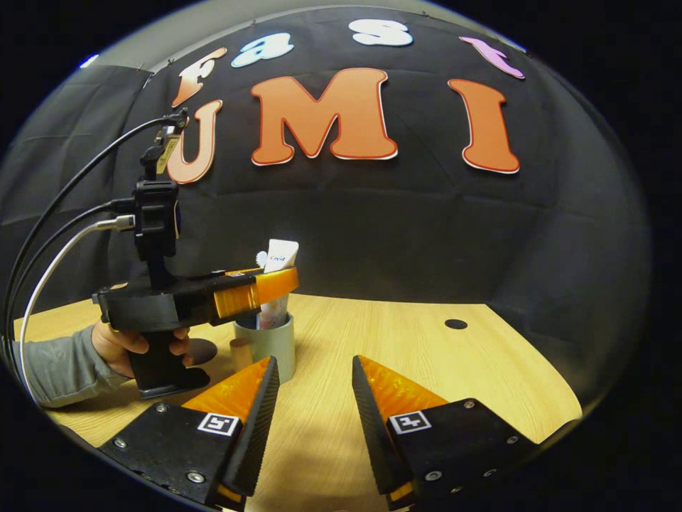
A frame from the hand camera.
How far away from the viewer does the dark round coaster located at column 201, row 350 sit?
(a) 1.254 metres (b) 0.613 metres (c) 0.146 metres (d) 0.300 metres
d
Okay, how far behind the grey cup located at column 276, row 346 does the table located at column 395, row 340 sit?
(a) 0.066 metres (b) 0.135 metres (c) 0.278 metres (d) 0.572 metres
b
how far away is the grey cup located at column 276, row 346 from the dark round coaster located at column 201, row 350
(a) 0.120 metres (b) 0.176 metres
b
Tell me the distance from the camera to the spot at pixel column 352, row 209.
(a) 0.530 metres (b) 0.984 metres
a
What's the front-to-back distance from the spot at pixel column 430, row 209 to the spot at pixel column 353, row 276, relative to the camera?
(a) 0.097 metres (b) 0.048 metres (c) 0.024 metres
a
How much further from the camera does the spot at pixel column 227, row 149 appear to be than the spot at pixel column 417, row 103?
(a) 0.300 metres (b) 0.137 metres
b
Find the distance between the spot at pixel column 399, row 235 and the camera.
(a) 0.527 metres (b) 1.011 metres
a
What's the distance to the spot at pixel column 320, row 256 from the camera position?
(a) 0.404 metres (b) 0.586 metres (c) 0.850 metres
b
